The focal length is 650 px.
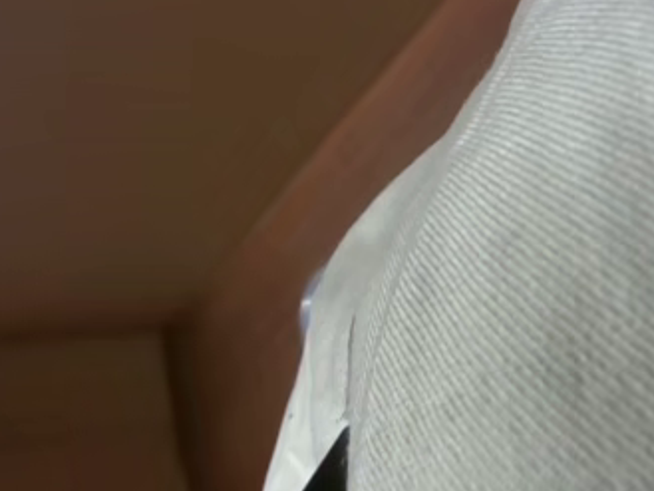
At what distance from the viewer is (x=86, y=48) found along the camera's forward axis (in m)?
0.433

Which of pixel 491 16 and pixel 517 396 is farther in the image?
pixel 491 16

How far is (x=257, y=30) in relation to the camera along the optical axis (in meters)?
0.449

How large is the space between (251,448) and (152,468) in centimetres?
18.0

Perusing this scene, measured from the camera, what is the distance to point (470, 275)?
0.059 m

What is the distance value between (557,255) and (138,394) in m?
0.828

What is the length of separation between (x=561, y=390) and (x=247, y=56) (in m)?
0.446

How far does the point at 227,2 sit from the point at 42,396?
20.99 inches

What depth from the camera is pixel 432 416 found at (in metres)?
0.060

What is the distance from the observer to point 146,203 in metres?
0.610

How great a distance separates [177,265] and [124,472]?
24.9 centimetres

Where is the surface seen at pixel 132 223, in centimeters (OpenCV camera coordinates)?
(-17.6, -2.1, 63.5)

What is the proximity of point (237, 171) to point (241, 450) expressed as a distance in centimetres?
29.4

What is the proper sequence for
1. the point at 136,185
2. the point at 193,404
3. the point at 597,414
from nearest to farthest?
1. the point at 597,414
2. the point at 136,185
3. the point at 193,404

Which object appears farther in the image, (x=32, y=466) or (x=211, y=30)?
(x=32, y=466)

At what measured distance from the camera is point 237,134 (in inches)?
21.60

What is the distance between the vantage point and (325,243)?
0.584 meters

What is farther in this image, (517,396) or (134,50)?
(134,50)

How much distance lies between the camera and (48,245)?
632mm

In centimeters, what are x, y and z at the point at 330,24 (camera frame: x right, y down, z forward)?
(0.4, -15.7, 45.8)

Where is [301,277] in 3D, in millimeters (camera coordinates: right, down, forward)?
(-21, 29, 614)

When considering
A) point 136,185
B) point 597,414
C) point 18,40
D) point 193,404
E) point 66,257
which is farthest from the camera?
point 193,404

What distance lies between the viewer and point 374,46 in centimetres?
48.8
